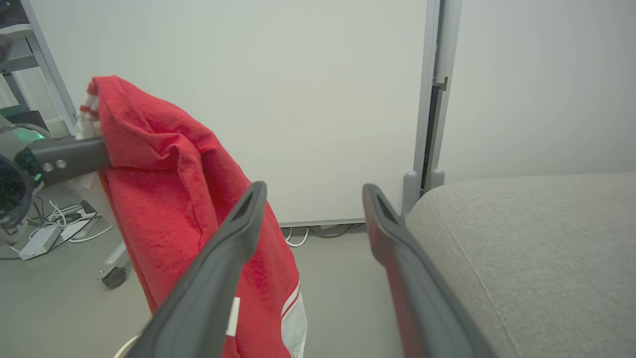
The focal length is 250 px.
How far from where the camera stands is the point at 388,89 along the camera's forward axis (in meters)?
0.613

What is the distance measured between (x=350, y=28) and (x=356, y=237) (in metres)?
0.629

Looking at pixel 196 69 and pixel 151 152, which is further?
pixel 196 69

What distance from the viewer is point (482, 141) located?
26.24 inches

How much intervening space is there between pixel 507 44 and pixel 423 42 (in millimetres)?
200

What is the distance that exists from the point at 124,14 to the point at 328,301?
86.5 centimetres

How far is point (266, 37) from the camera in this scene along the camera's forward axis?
0.567 m

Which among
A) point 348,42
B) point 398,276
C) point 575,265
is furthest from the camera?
point 348,42

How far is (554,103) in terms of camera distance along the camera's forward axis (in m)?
0.604

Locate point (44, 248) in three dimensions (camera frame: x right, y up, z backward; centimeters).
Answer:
(-107.1, -28.1, -90.5)

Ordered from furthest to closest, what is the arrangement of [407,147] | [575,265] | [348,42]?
[407,147]
[348,42]
[575,265]

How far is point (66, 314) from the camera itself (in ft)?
2.158

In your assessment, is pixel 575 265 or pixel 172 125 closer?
pixel 172 125

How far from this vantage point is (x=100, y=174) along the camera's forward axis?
0.145 meters

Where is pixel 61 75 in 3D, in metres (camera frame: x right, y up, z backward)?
(-0.681, 0.275, -0.616)

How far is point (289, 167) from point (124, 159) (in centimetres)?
58.3

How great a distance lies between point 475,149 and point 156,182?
768 mm

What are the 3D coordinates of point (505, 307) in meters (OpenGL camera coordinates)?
(0.192, -0.132, -0.237)

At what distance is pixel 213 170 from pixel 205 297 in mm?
126

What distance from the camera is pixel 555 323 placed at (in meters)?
0.206

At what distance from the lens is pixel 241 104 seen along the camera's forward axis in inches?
25.25

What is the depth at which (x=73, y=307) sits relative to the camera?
678mm

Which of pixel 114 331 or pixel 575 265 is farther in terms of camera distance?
pixel 114 331
